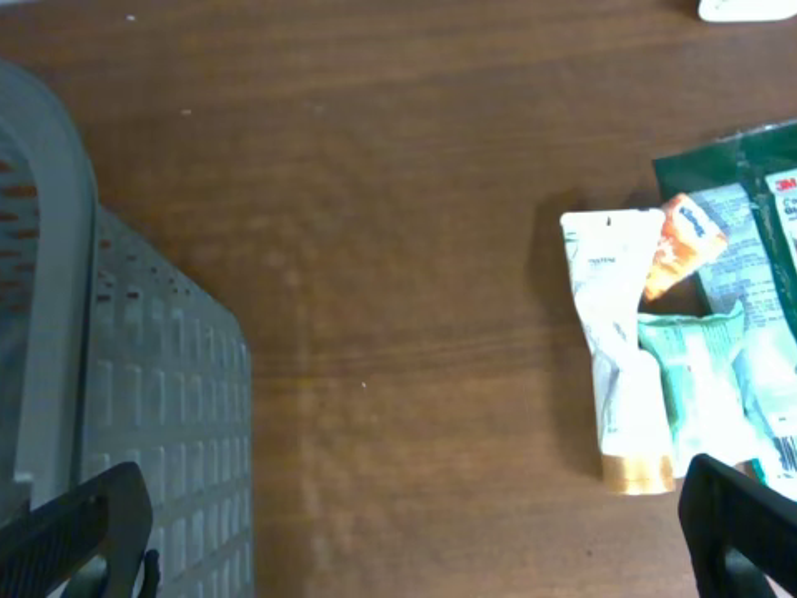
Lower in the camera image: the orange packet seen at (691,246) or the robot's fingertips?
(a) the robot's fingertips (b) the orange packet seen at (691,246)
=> (a) the robot's fingertips
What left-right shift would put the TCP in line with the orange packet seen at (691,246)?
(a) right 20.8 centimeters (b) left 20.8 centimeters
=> (a) right 20.8 centimeters
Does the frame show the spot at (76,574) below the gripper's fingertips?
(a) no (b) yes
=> (b) yes
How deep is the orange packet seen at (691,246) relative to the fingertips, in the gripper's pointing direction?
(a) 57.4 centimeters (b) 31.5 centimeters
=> (b) 31.5 centimeters
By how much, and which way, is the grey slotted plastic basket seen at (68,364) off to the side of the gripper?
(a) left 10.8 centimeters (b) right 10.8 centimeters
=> (a) left 10.8 centimeters
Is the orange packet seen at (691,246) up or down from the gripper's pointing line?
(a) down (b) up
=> (a) down
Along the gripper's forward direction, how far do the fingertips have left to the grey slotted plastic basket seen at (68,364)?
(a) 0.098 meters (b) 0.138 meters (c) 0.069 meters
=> (c) 0.069 meters
